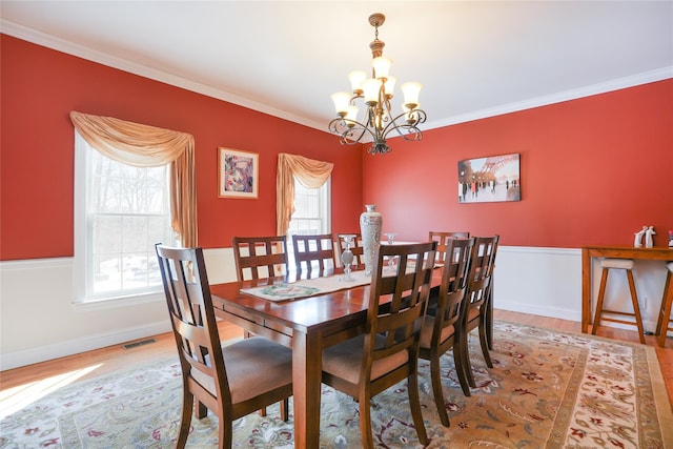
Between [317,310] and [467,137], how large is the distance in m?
3.97

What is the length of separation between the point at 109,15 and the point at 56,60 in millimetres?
789

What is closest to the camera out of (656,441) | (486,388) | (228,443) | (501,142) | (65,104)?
(228,443)

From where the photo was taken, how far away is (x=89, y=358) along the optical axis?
8.85 feet

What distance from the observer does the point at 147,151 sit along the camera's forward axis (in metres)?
3.09

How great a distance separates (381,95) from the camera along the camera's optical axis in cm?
246

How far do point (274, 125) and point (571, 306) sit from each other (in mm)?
4336

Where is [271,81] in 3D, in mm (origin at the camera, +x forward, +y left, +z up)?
(3477, 709, 1568)

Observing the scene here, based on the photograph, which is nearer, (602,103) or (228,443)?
(228,443)

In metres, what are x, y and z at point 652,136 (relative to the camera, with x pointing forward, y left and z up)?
(3.29, -3.27, 0.92)

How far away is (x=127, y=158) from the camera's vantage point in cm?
298

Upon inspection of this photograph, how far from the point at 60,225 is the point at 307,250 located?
2.13 m

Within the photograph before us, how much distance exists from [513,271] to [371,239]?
2787 millimetres

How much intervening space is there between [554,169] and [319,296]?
11.9ft

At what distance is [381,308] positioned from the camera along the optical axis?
158 centimetres

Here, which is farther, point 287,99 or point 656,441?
point 287,99

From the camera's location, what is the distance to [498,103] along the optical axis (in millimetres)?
4098

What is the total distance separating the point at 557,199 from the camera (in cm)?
383

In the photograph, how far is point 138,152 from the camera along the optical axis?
3033mm

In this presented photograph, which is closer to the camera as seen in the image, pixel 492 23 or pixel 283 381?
pixel 283 381

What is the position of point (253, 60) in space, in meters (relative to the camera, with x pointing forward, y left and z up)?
(3.03, 0.79, 1.57)

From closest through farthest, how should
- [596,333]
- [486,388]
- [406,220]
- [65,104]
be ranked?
[486,388]
[65,104]
[596,333]
[406,220]

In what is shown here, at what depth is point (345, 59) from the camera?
2.99m
